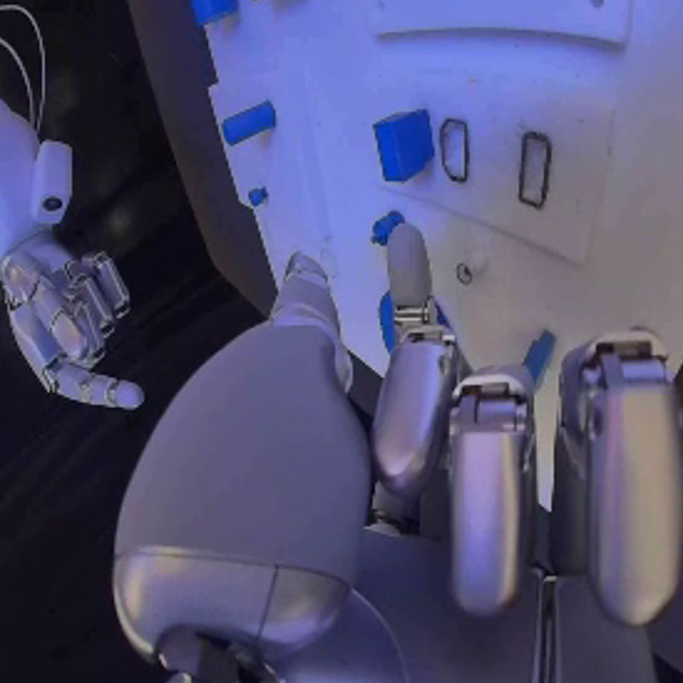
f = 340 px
[request] How far off is the surface at [113, 194] from whoever took this picture? Measure in millimeters. A rough figure will do.
[reply] about 899 mm
[request] Measure how far the surface at [95, 172] and the surface at [339, 199] are from each other. Measure in millimeters. A rough figure will do.
[reply] about 1021 mm
[request] The surface at [639, 167] from the surface at [162, 85], distance? Measure in millimeters. A rough figure will do.
[reply] about 589 mm
[request] Between the surface at [162, 85] and the surface at [95, 172], what's closest to the camera?
[reply] the surface at [162, 85]
[request] Could you estimate how far the surface at [542, 361] is from the camera? Measure in millimeters. A rough figure will do.
[reply] about 141 mm
[request] how far away is the surface at [639, 167] from the camera in this shot
Measure in millimeters. A rough figure will do.
[reply] about 83 mm
[request] Say the depth of the surface at [339, 199]. Measure in millimeters. A rough figure will do.
[reply] about 236 mm
